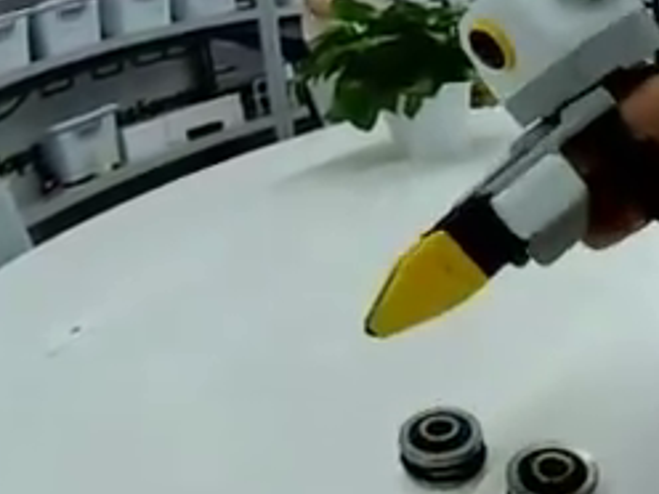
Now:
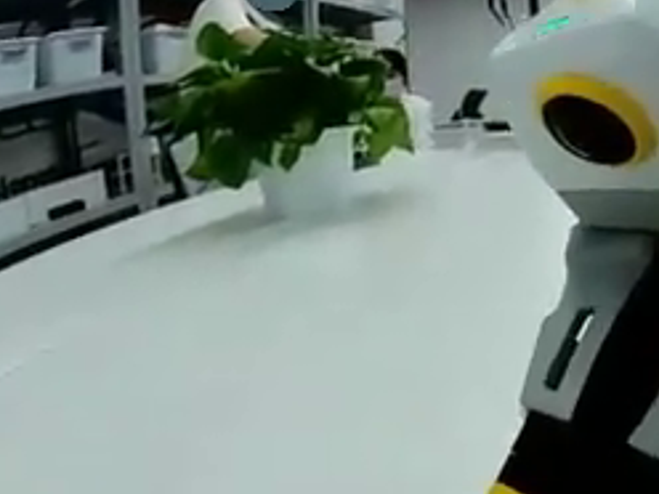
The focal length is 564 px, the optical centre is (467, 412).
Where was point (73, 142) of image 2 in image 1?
[208, 67]
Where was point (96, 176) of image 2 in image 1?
[233, 99]
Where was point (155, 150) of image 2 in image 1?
[290, 75]
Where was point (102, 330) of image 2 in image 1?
[258, 244]
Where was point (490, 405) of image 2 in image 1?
[519, 308]
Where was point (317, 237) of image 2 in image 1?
[433, 176]
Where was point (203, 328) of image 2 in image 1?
[337, 246]
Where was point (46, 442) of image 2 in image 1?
[224, 317]
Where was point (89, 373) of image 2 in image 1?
[251, 274]
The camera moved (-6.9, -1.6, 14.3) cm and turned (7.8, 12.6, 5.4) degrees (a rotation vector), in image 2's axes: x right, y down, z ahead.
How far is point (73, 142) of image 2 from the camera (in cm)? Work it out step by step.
Match in image 1: (208, 67)
Lens distortion: too large to triangulate
Estimated depth ≈ 199.1 cm
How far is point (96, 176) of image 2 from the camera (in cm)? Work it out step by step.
Match in image 1: (233, 99)
Lens distortion: too large to triangulate
Estimated depth ≈ 196.5 cm
